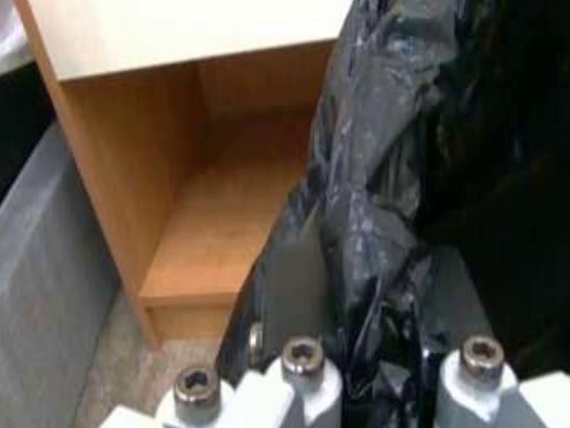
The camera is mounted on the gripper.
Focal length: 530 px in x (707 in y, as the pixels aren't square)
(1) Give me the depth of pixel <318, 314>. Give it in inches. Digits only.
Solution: 4.2
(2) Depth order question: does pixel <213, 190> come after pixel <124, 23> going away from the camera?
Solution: Yes
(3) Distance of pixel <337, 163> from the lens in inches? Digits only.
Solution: 5.0
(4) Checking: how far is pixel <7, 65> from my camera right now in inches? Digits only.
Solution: 20.4
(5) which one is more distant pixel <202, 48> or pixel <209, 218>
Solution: pixel <209, 218>
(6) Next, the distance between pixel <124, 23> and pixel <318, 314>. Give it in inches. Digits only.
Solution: 15.4
